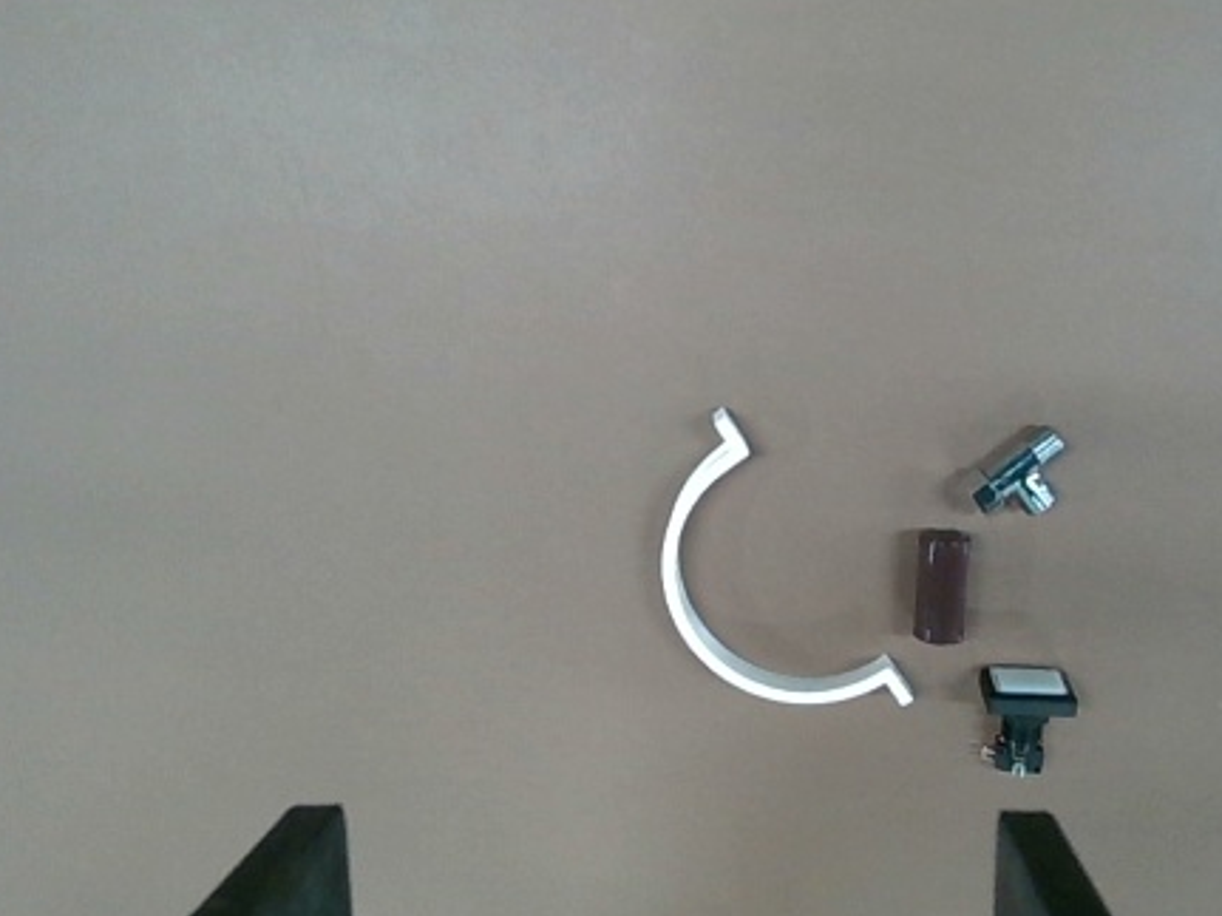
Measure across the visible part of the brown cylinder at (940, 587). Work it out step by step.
True size ≈ 6.4 cm
Endpoints: (939, 642), (943, 532)
Size in pixels = √((943 - 939)² + (642 - 532)²) = 110 px
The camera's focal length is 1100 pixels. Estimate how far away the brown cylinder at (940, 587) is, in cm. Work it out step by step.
Distance from the camera = focal length × true size / size in pixels = 1100 × 6.4 / 110 = 64.0 cm
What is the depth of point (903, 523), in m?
0.63
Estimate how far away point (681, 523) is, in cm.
61.9
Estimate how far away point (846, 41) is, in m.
0.58
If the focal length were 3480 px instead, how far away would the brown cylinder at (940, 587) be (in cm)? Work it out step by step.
Distance from the camera = focal length × true size / size in pixels = 3480 × 6.4 / 110 = 202.5 cm
